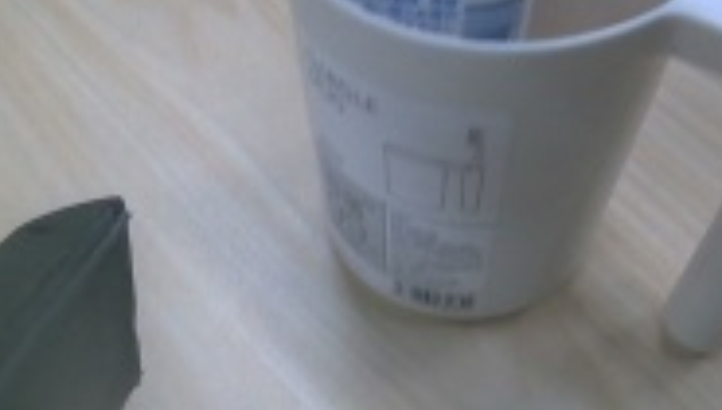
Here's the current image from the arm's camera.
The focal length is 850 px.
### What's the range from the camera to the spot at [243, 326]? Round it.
approx. 21 cm

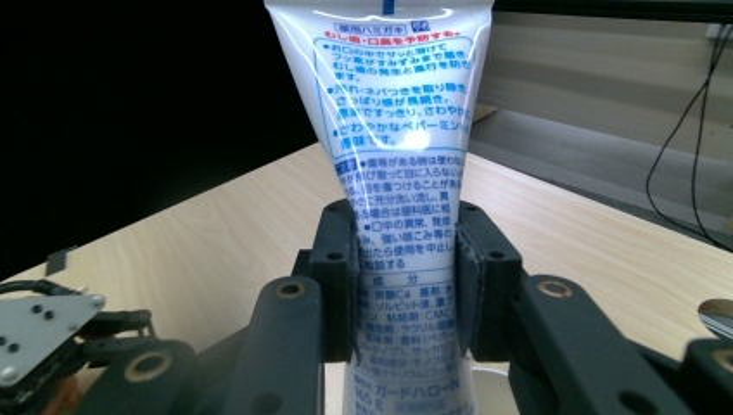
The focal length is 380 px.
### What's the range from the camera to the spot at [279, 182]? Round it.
approx. 56 cm

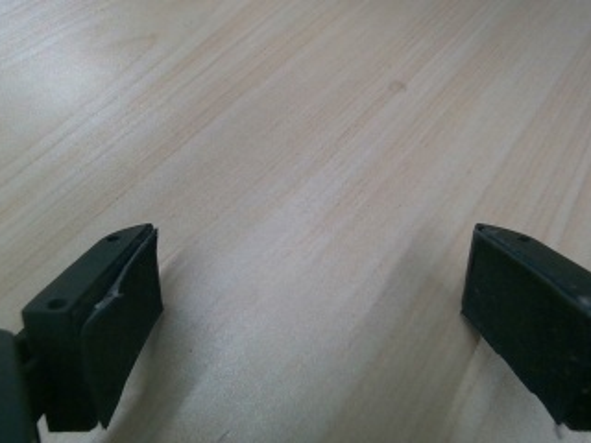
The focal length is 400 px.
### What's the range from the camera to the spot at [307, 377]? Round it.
approx. 10 cm

